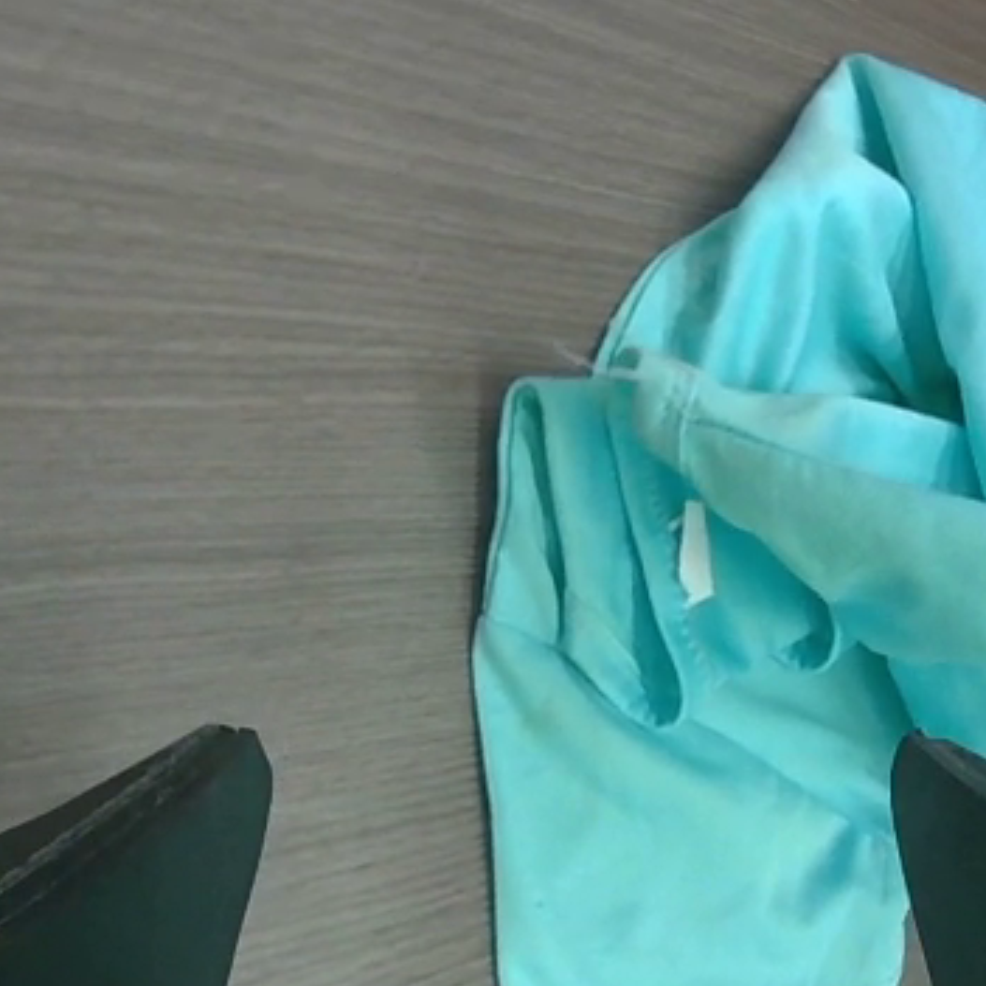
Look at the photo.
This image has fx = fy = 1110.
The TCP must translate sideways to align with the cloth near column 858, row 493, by 6.3 centimeters right.
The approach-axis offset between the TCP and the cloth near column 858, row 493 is 10.4 centimeters.
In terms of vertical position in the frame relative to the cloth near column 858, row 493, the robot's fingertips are further down.
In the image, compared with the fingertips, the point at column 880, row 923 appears lower.
